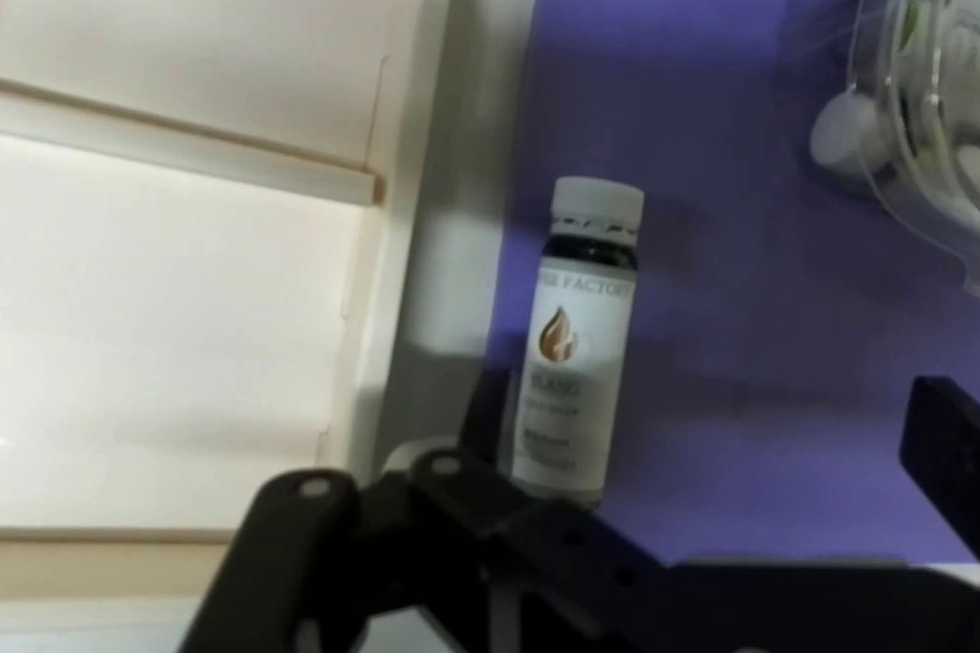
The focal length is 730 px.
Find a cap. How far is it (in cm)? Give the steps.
Position in the image: (850, 148)
Edges: (832, 100), (863, 177)
Size in the image = sqrt((863 - 832)^2 + (177 - 100)^2) = 83 px
Actual size: about 2.4 cm
Distance from the camera = focal length * actual size / size in the image = 730 * 2.4 / 83 = 21.1 cm
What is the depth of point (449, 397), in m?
0.183
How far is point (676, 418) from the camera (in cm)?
21.1
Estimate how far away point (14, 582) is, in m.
0.142
